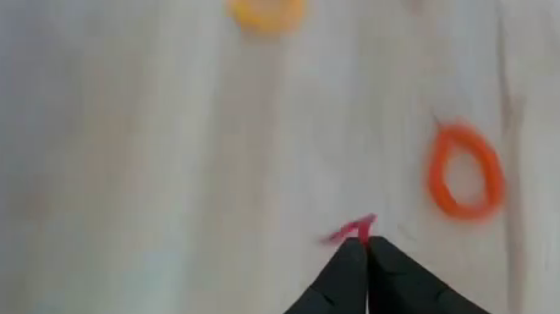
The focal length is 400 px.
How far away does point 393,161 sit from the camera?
233 mm

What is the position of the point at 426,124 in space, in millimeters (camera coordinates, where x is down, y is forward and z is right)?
(-20, 236, 90)

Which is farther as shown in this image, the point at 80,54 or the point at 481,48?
the point at 80,54

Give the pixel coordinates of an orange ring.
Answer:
[464,172]

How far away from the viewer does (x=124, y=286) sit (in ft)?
0.801

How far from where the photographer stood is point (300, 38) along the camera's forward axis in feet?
0.897

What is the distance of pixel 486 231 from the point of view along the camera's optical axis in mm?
209

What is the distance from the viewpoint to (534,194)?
20.9 centimetres

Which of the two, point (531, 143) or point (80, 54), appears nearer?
point (531, 143)

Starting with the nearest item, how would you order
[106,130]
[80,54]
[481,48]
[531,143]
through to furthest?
[531,143]
[481,48]
[106,130]
[80,54]

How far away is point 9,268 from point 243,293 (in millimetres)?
155

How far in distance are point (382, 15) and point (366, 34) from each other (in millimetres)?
18

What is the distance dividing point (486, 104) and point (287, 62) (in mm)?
129

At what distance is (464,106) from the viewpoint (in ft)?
0.768

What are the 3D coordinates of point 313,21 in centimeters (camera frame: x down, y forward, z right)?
(-9.2, 27.6, 2.4)

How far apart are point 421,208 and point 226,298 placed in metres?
0.124

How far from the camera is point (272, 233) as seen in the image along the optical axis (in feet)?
0.771

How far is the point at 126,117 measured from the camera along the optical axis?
0.282m
